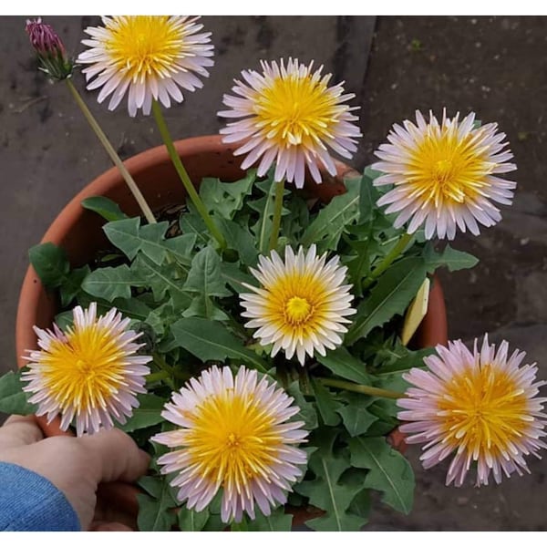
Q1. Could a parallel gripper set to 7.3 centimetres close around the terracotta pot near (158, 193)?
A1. nope

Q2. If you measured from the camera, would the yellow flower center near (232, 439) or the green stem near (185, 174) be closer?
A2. The nearer one is the yellow flower center.

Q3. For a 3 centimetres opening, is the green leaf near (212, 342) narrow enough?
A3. yep

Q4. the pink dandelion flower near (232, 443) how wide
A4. 4.5 centimetres

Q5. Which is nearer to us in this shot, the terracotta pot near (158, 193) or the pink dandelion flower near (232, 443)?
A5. The pink dandelion flower is in front.

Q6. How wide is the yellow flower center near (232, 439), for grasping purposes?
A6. About 2.9 centimetres, judging by the image.

